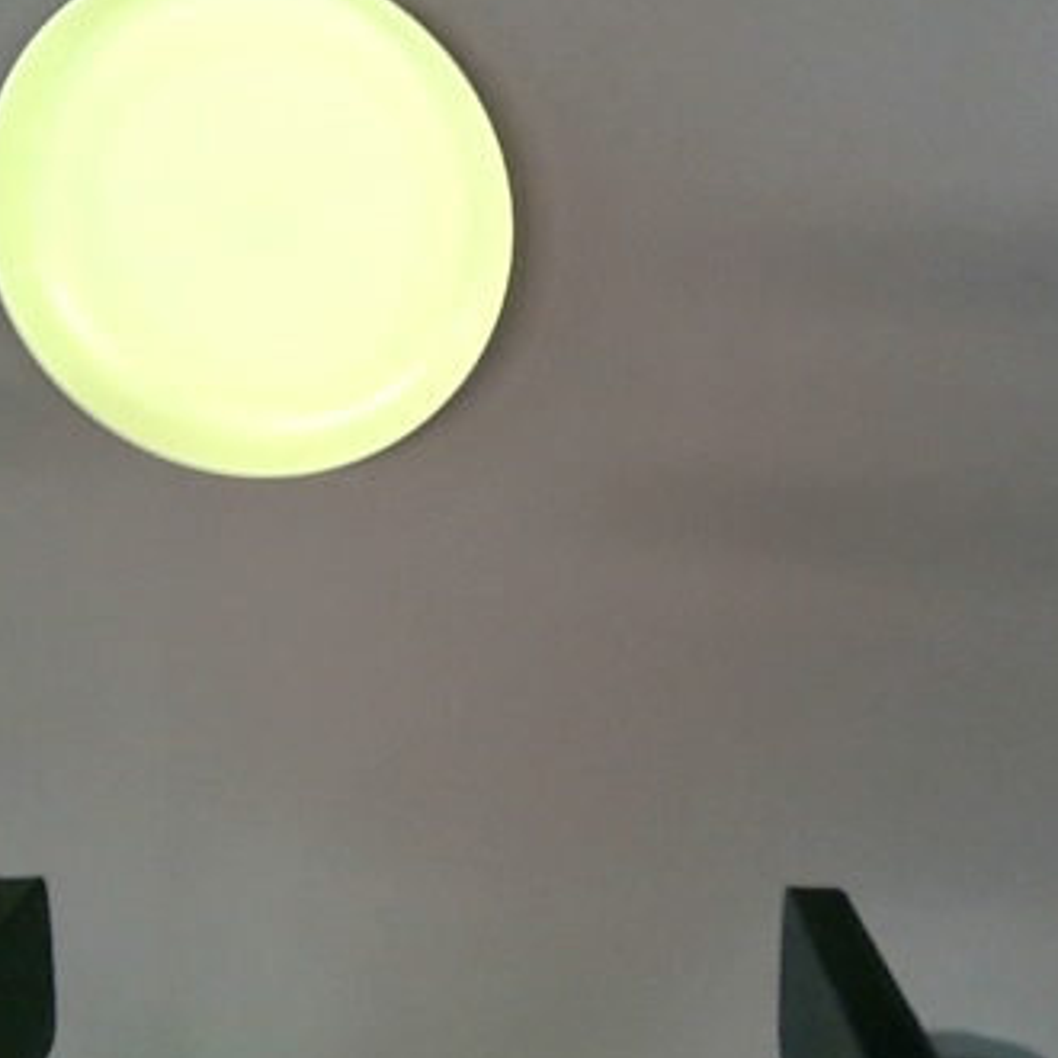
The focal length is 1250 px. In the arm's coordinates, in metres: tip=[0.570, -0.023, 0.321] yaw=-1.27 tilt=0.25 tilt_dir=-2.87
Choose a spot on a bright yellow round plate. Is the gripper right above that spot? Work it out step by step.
Bright yellow round plate: at (251, 187)
Going straight down, the gripper lands at: (478, 327)
Gap right in the picture ~ -0.080 m
Gap up in the picture ~ 0.051 m
Picture right, in the arm's axes = (cos(yaw), sin(yaw)) = (cos(-1.27), sin(-1.27)) = (0.296, -0.955)
Picture up, in the arm's axes = (-sin(yaw), cos(yaw)) = (0.955, 0.296)
Move = gap right * picture right + gap up * picture up = -0.080 * (0.296, -0.955) + 0.051 * (0.955, 0.296) = (0.025, 0.091) m
Goal = tip + move = (0.570, -0.023) + (0.025, 0.091) = (0.595, 0.068) m
Length of the move = sqrt(0.025**2 + 0.091**2) = 0.094 m
Lined up (within 0.02 m)? 0.094 >= 0.02, so no
